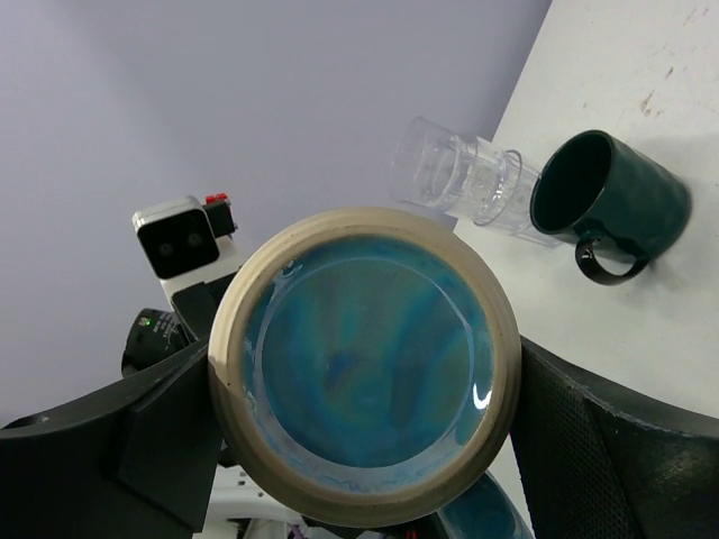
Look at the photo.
the dark teal mug aperture needed ... 8.2 cm.
the dark teal mug length ... 11.6 cm.
the dark teal mug depth from viewpoint ... 31.0 cm.
